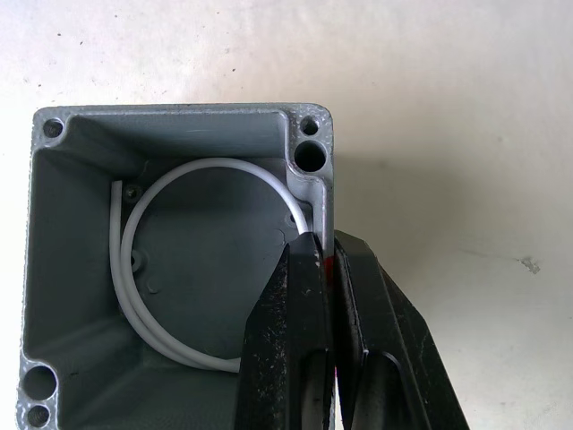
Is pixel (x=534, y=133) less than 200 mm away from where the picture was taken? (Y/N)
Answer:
Y
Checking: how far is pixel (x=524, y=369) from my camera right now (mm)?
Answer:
About 124 mm
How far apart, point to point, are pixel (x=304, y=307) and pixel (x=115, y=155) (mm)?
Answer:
About 76 mm
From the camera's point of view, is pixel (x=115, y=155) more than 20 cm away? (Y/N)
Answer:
N
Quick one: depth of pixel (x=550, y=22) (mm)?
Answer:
About 134 mm
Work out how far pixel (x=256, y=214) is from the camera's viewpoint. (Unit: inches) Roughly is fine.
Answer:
About 4 in
